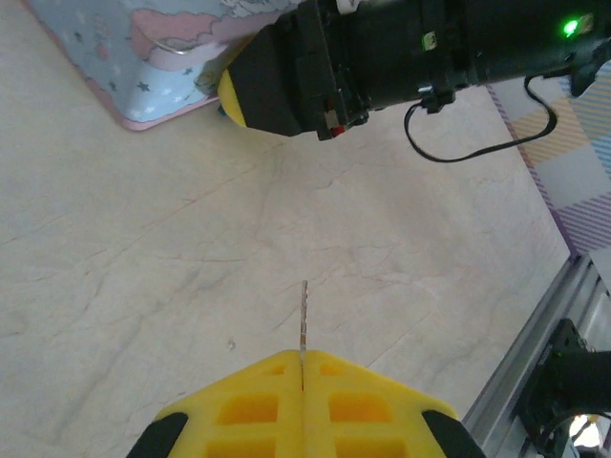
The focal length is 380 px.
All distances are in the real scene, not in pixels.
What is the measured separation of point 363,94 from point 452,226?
261mm

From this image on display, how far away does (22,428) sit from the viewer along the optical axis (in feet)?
0.528

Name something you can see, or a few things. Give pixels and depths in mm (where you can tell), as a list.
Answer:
- tin (143, 76): 190 mm
- key (304, 315)

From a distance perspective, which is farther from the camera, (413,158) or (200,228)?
(413,158)

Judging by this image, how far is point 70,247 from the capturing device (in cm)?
19.3

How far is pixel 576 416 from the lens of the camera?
1.298 feet

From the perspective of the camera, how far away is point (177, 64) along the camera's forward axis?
185mm

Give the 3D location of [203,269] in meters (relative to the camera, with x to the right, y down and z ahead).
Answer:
(-0.059, 0.024, 0.232)

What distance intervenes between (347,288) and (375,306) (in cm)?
3.1

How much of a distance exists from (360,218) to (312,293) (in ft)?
0.298

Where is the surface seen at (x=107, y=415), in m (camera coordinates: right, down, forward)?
(-0.093, 0.090, 0.179)

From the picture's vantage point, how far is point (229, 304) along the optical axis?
23.4cm

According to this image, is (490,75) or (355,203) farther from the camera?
(355,203)

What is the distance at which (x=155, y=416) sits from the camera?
0.191m

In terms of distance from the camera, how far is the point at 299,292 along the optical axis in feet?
0.879

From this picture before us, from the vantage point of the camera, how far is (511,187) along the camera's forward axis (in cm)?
54.4

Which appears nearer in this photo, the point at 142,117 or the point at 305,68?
the point at 305,68

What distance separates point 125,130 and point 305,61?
0.123 m
